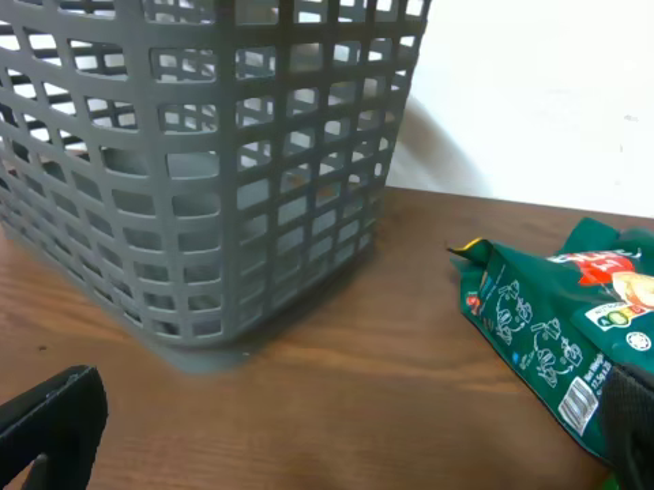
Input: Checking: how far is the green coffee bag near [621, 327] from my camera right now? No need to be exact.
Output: 255 millimeters
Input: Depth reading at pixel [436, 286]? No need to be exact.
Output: 423 millimeters
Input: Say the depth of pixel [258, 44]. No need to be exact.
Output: 198 millimeters
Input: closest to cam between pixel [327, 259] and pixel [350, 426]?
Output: pixel [350, 426]
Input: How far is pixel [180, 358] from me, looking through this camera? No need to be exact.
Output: 331 millimeters
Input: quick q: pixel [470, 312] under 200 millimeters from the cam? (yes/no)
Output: no
